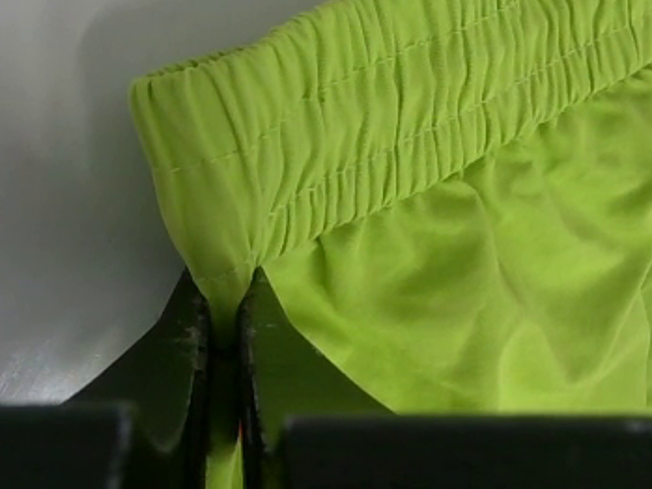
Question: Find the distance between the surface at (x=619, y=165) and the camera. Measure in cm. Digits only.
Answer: 20.9

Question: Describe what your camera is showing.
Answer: Dark gripper fingers are pinching the edge of a lime-green garment with a gathered elastic waistband, lying on a grey surface.

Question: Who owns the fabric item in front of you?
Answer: I can't tell who owns it from this photo.

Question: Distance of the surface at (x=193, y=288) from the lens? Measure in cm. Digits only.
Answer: 13.2

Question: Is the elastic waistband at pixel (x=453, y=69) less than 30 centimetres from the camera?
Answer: Yep

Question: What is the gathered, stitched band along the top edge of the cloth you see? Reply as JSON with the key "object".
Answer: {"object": "elastic waistband"}

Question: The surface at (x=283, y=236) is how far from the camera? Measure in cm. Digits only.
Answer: 15.0

